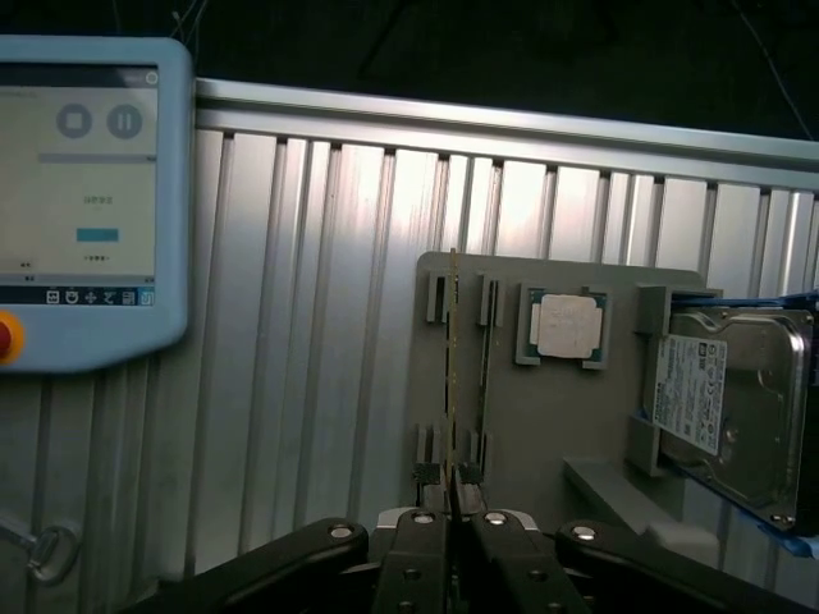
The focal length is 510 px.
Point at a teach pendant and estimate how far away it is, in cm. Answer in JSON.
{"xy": [76, 192], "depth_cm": 33.9}
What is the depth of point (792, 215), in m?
0.368
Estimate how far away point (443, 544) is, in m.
0.096
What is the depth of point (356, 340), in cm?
36.8
